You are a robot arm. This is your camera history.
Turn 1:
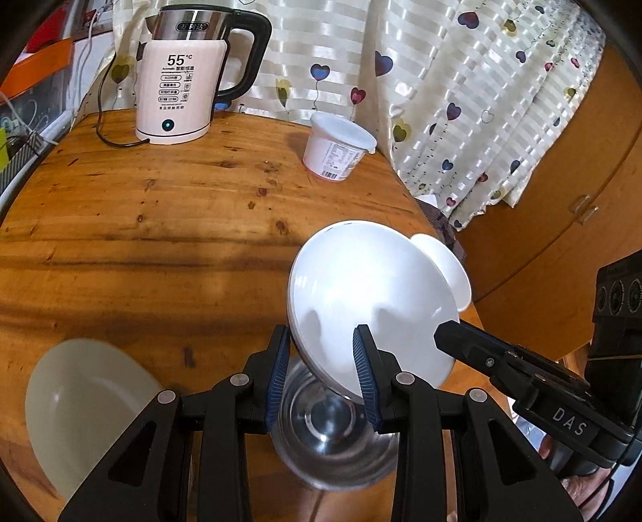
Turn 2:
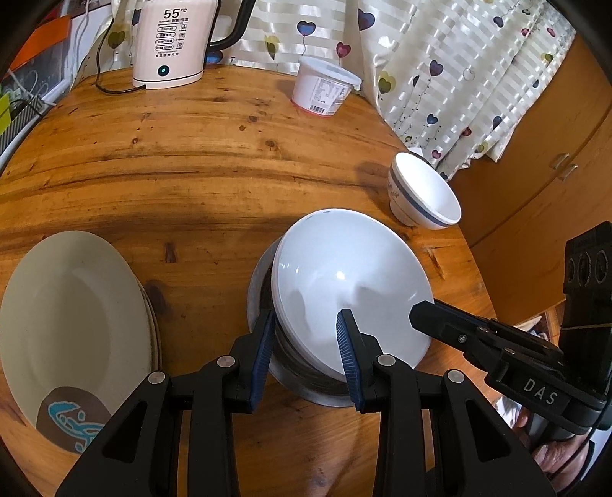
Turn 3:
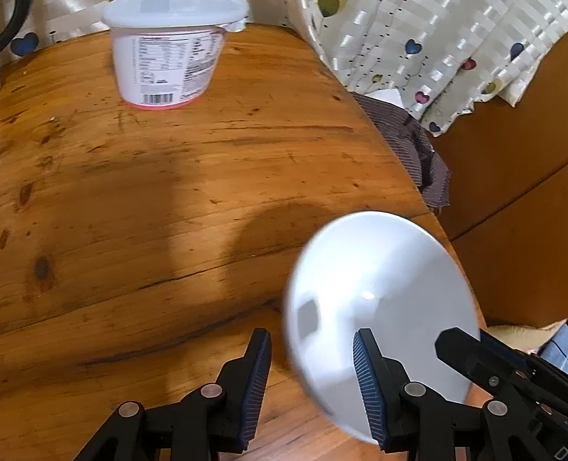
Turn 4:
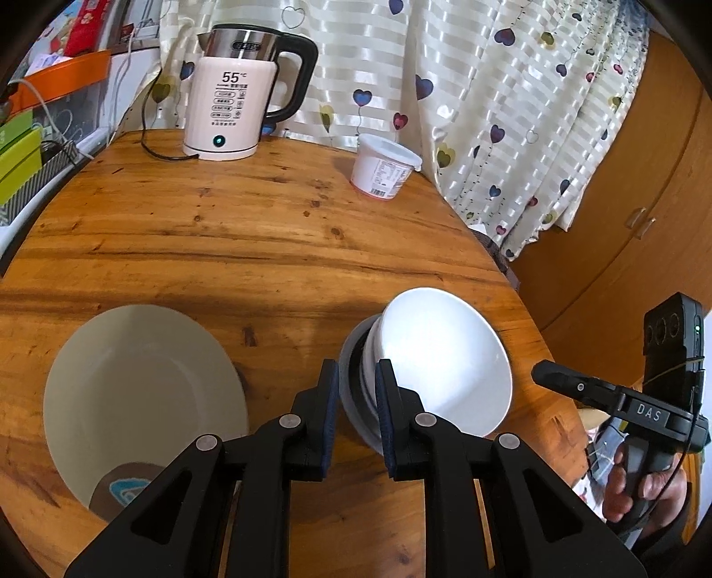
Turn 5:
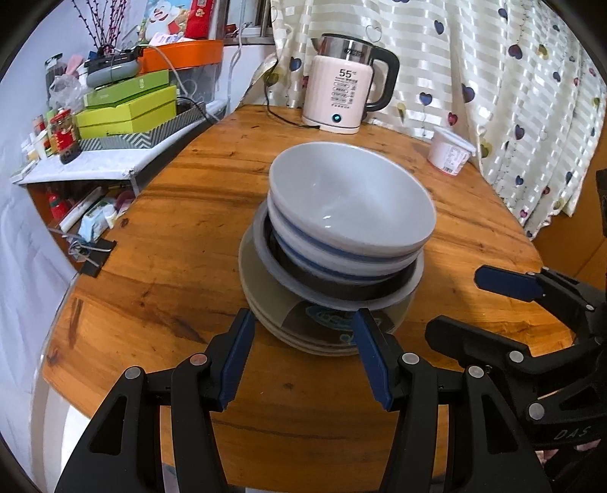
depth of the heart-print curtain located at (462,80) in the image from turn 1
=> approx. 41.8 cm
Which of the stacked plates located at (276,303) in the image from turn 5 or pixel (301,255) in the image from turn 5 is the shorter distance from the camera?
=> pixel (301,255) in the image from turn 5
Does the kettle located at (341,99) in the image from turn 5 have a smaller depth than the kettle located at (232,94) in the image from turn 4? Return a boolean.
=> false
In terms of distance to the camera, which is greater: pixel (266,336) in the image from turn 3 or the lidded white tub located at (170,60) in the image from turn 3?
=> the lidded white tub located at (170,60) in the image from turn 3
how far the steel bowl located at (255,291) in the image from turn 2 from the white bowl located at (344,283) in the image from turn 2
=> approx. 7.1 cm
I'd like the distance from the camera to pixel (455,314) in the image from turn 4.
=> approx. 19.3 cm
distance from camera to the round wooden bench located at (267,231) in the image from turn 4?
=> approx. 29.6 cm
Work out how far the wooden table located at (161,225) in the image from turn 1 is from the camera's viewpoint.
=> approx. 22.9 cm
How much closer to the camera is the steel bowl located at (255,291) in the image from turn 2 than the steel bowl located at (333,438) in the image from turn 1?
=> 4.3 cm
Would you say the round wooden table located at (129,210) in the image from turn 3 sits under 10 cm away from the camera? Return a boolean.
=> false
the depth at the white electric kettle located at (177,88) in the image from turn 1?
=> approx. 23.9 cm
